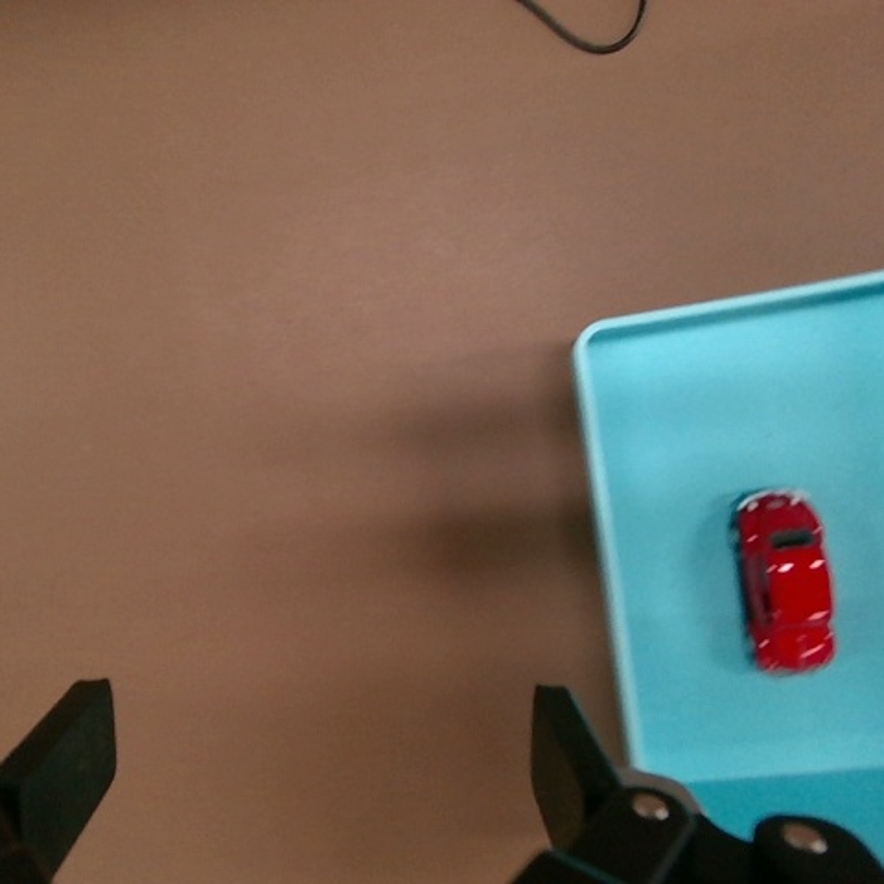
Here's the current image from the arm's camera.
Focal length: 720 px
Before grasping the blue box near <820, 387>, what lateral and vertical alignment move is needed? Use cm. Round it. Needs 28 cm right and 6 cm up to point at the blue box.
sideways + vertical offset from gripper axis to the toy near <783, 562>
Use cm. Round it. The alignment correction needed for the toy near <783, 562> in gripper coordinates is 24 cm right and 3 cm down.
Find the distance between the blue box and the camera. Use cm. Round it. Roughly 42 cm from the viewpoint.
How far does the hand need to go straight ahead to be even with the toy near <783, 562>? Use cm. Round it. About 23 cm.
